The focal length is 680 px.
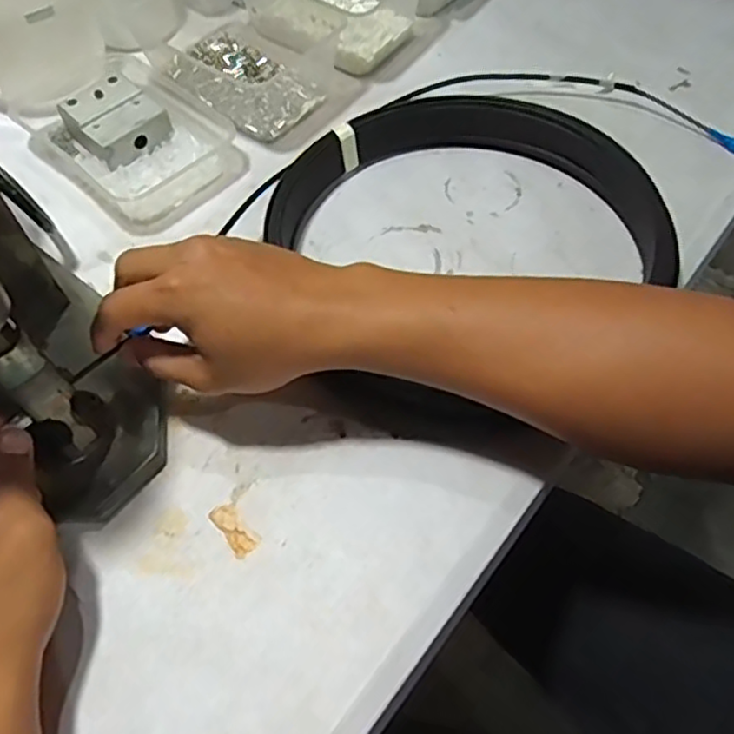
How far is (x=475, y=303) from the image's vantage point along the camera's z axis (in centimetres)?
34.4

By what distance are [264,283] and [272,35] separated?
395 millimetres

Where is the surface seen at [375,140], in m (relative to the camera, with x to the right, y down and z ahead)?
(0.007, -0.197, 0.570)

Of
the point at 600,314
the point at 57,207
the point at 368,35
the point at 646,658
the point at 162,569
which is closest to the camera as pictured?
the point at 600,314

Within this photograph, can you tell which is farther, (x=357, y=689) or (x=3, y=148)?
(x=3, y=148)

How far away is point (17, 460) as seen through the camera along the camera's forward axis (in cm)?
35.6

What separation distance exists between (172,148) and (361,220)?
18.0cm

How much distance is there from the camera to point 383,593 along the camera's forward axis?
14.47 inches

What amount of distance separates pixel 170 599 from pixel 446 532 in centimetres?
15.2

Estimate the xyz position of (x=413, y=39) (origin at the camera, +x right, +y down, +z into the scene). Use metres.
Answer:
(0.045, -0.319, 0.633)

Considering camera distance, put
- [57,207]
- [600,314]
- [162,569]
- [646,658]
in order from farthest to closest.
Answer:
[57,207] > [646,658] > [162,569] > [600,314]

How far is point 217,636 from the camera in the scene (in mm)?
362

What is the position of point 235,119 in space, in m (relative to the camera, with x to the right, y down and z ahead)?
(-0.113, -0.214, 0.567)

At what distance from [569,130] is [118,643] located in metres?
0.444

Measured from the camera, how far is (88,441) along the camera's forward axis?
0.384 metres

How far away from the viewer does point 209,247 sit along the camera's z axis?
35.1 centimetres

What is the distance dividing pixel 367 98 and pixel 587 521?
40.5cm

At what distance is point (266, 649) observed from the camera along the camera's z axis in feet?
1.172

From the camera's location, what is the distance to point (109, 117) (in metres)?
0.538

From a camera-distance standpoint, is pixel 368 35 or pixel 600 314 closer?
pixel 600 314

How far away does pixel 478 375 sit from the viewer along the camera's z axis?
13.42 inches

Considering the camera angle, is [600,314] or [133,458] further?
[133,458]

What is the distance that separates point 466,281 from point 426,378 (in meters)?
0.056
